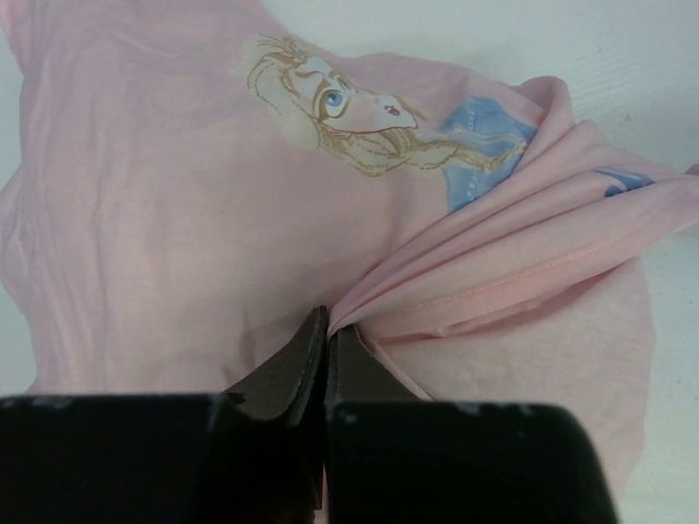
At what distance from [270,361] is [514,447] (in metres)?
0.071

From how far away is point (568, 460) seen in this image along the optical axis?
0.096 feet

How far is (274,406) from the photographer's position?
0.068 meters

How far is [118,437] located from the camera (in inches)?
1.19

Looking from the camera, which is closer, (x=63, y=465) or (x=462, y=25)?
(x=63, y=465)

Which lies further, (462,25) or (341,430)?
(462,25)

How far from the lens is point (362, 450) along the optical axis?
3.0 cm

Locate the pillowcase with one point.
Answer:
(197, 218)

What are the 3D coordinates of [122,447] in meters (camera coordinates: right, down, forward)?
(-0.016, 0.013, 0.030)

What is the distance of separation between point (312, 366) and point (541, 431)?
0.066 m

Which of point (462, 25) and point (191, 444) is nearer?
point (191, 444)

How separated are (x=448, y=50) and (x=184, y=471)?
29.4cm

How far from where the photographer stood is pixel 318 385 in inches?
3.29

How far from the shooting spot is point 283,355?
0.321 ft

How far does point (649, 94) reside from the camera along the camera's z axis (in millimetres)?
270

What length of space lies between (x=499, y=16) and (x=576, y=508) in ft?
1.018

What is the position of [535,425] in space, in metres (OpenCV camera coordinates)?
(0.014, 0.012, 0.031)

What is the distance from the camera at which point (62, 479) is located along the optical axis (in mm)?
29
